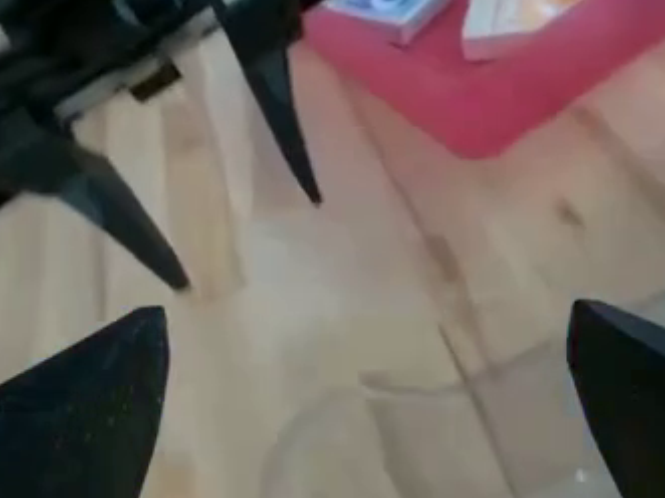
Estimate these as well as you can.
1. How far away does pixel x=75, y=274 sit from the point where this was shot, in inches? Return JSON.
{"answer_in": 16.4}
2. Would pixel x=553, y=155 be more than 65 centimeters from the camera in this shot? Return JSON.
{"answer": false}
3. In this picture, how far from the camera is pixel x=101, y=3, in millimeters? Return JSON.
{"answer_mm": 219}
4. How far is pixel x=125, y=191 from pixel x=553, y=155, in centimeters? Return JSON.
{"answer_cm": 23.2}
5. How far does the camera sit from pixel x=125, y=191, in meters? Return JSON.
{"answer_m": 0.243}
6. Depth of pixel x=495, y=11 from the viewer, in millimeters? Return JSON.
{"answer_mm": 422}
